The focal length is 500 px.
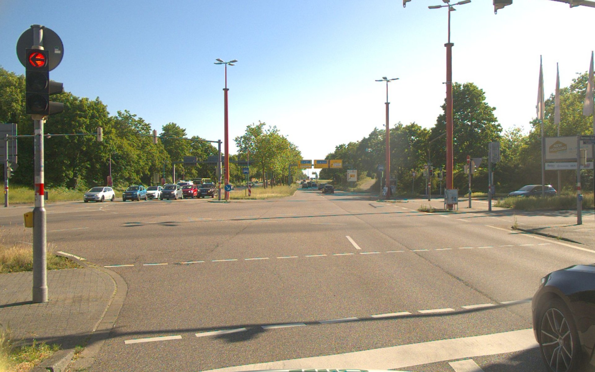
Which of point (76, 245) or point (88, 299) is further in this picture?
point (76, 245)

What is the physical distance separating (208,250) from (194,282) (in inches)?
147

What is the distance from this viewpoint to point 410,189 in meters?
77.2

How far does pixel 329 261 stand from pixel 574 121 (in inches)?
2295

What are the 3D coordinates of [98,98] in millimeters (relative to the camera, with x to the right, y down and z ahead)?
(-26727, -10587, 65543)

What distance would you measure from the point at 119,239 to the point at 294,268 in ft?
22.0

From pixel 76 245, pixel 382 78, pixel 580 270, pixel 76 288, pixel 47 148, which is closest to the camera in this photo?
pixel 580 270

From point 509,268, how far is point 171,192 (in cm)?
4425

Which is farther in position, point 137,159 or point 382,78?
point 137,159

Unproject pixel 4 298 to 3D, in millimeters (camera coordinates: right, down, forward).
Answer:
(-4087, 1510, 6859)

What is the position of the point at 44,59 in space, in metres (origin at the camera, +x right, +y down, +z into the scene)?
(-3.31, -1.50, 6.42)

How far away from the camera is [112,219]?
73.0 ft

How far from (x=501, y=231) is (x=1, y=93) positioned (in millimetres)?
80317

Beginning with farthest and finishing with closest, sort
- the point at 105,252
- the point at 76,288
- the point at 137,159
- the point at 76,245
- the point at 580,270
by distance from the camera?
1. the point at 137,159
2. the point at 76,245
3. the point at 105,252
4. the point at 76,288
5. the point at 580,270

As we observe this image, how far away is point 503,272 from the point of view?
926 cm

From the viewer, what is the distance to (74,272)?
908 cm

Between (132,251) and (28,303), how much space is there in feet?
17.0

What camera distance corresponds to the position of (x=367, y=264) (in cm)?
991

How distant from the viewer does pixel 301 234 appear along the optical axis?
15.7m

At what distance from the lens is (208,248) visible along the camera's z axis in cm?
1224

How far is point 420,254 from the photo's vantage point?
37.9 ft

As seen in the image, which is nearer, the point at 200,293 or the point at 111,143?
the point at 200,293

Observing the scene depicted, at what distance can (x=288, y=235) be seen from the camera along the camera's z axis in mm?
15458
